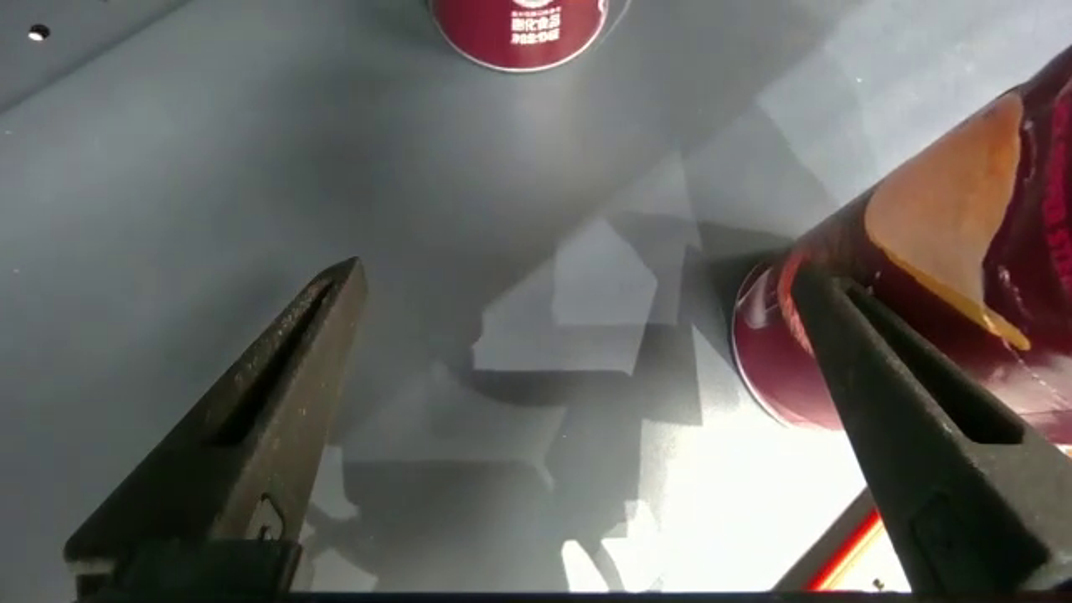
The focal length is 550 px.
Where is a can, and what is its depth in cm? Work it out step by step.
Pixel: (520, 36)
Endpoints: (444, 36), (595, 36)
Span in pixels = 595 - 444 = 151 px
Actual span ≈ 6.2 cm
Depth = focal length · actual span / span in pixels = 550 · 6.2 / 151 = 22.6 cm
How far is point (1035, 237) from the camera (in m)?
0.088
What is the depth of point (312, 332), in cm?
10.2
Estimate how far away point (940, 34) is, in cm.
25.5
